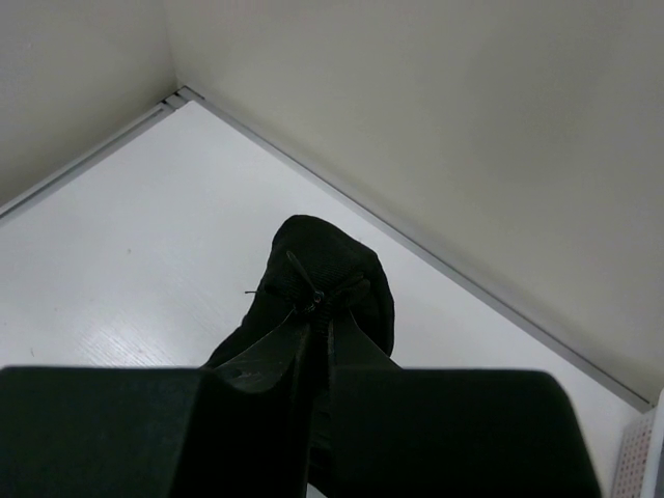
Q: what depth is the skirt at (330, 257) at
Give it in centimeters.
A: The z-distance from the camera to the skirt at (330, 257) is 15 cm.
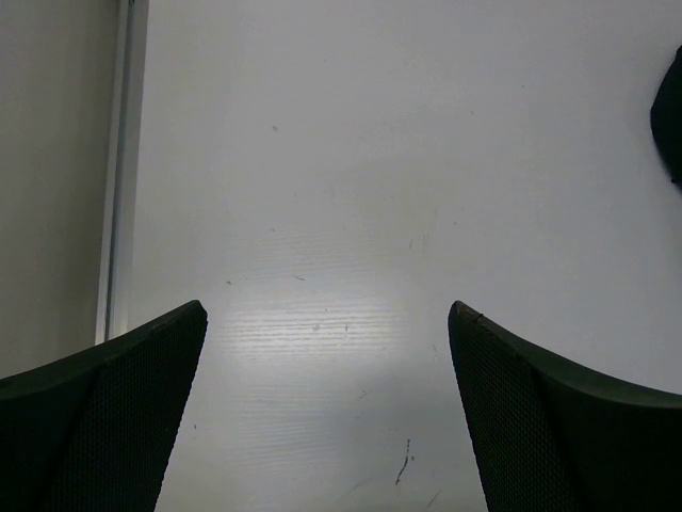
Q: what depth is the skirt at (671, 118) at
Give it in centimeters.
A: The z-distance from the camera to the skirt at (671, 118) is 41 cm.
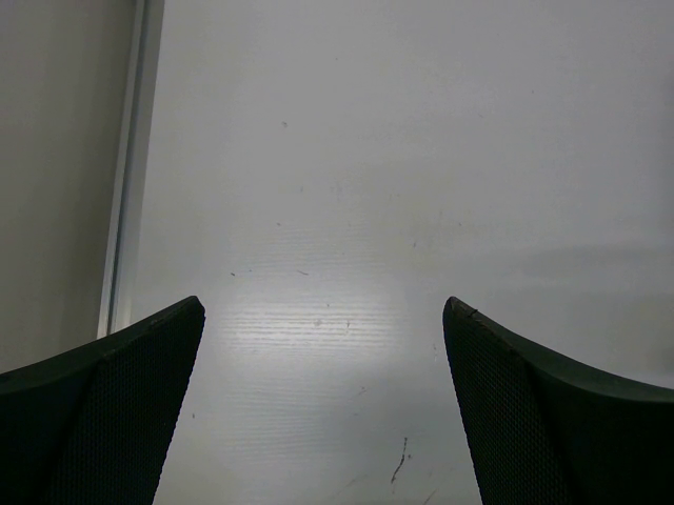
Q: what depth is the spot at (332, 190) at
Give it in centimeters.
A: The z-distance from the camera to the spot at (332, 190) is 44 cm.
